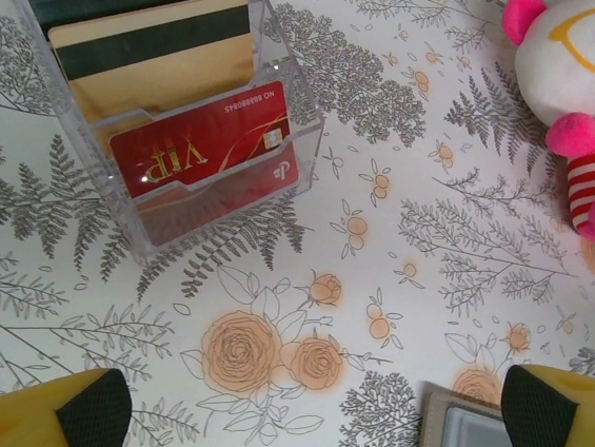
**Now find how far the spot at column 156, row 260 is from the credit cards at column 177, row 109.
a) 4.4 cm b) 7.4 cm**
b

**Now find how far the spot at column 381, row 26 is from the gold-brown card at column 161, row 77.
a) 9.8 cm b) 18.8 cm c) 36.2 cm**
b

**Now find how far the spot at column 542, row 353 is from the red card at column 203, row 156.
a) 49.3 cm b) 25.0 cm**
b

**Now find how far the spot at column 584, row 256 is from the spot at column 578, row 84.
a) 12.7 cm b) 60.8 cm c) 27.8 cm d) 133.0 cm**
a

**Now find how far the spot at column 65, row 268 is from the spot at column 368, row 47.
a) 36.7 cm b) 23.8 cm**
b

